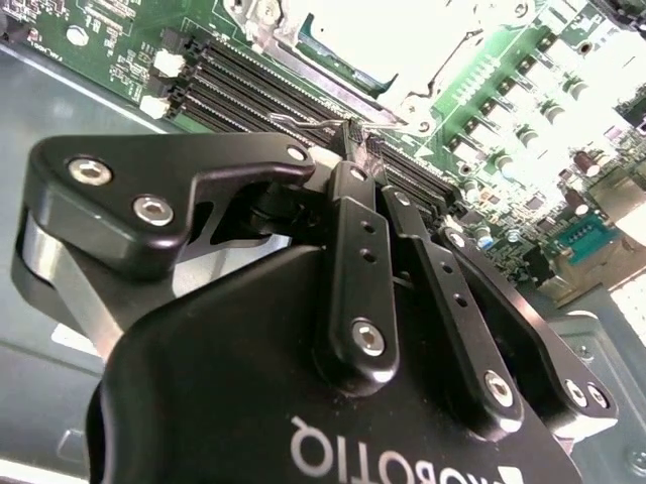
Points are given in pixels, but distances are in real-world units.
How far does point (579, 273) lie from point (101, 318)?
22.4 centimetres

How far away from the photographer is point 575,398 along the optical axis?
0.296 feet

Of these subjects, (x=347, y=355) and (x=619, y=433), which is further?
(x=619, y=433)

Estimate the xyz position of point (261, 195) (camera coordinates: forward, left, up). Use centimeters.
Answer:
(11.4, 1.7, 1.3)

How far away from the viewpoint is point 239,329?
69 millimetres

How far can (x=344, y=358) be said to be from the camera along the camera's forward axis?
0.216ft

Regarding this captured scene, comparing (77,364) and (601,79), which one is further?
(601,79)

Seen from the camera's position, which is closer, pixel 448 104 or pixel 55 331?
pixel 55 331

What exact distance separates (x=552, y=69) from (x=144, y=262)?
173 millimetres

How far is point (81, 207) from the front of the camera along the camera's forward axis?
0.068 metres

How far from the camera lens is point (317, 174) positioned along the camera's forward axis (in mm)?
129

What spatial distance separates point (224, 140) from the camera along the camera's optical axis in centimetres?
10.6

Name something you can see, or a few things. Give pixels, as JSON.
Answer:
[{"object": "thin wire locking lever", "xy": [326, 124]}]

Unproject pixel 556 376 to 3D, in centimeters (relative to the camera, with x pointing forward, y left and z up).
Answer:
(9.3, -5.6, -3.2)

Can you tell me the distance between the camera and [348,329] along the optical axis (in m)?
0.071

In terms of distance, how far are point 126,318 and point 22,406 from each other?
0.151 ft

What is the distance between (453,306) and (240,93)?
0.132m

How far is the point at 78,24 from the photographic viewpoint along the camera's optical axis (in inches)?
6.40
